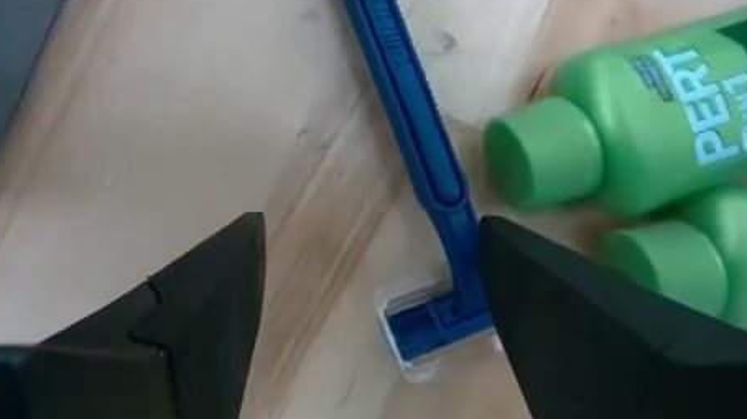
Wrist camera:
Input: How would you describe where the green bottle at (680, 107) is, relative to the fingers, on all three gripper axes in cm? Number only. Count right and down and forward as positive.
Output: (6, -3, 0)
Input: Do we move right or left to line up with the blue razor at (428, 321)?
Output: right
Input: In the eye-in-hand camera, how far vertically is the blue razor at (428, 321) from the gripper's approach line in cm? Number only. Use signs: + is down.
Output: 2
